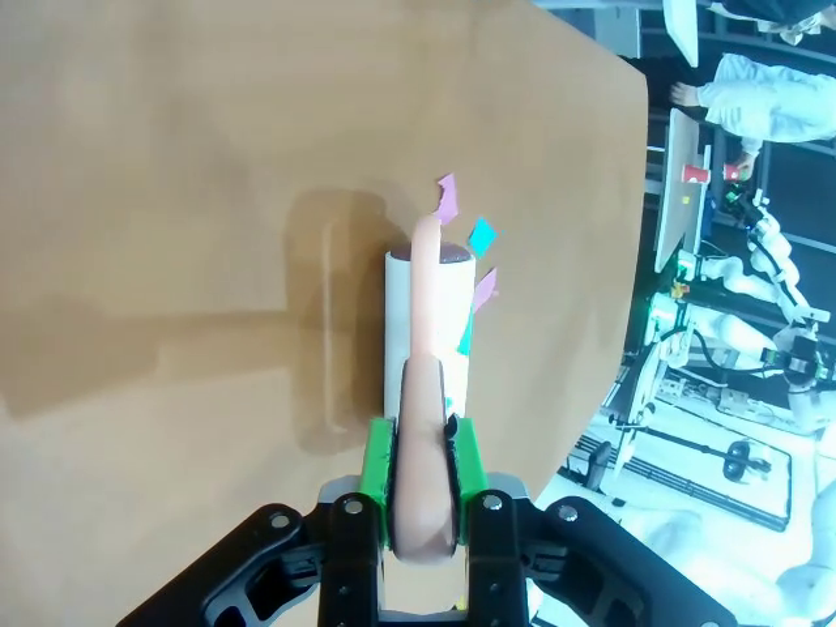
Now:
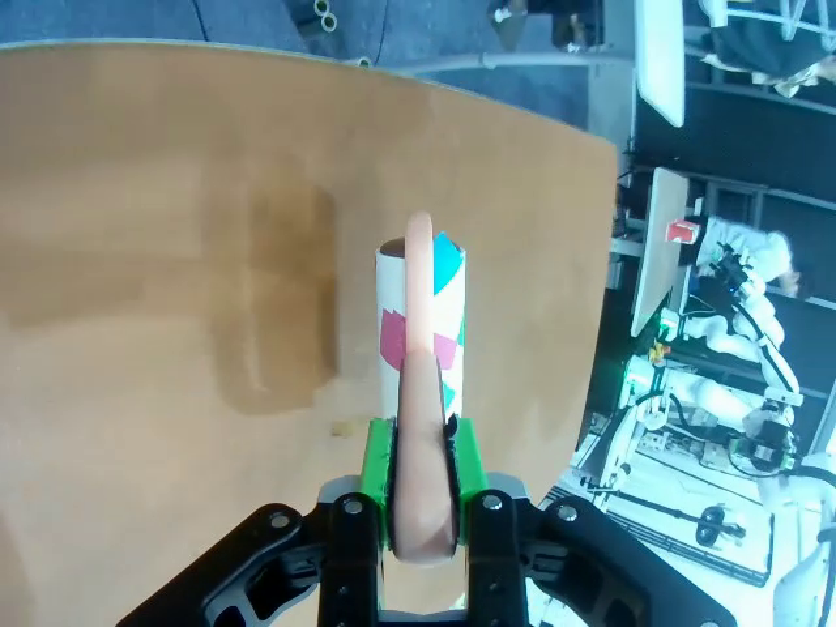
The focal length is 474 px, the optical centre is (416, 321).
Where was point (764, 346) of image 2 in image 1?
[783, 281]
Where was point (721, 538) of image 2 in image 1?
[748, 473]
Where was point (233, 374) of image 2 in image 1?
[393, 217]
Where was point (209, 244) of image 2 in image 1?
[382, 92]
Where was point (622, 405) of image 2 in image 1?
[647, 341]
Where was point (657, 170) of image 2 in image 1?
[673, 111]
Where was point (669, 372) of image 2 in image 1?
[692, 308]
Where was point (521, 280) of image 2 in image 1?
[585, 183]
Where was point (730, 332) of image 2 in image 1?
[747, 272]
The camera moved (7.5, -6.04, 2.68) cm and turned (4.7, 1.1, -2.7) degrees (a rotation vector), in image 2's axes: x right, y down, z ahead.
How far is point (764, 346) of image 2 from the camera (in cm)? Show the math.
In image 1: (783, 281)
Lens distortion: too large to triangulate
Depth by eye ~ 138.8 cm
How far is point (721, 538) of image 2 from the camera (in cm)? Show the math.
In image 1: (748, 473)
Lens distortion: too large to triangulate
Depth by eye ~ 145.0 cm
